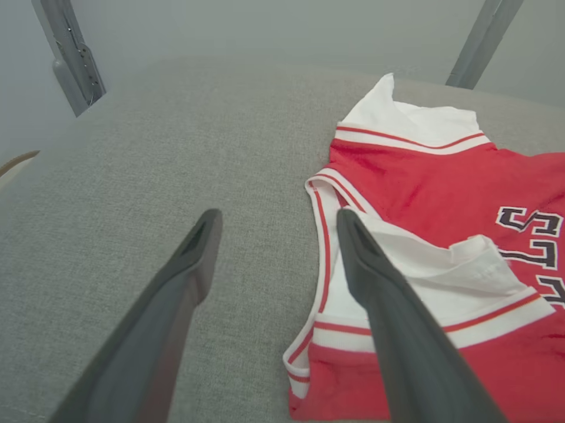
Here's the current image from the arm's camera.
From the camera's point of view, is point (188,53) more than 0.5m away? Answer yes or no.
yes
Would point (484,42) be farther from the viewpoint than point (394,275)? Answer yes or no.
yes
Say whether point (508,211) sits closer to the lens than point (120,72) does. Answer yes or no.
yes
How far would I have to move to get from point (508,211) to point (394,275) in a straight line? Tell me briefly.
approx 0.218m
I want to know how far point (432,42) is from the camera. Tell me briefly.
Looks like 0.649m.
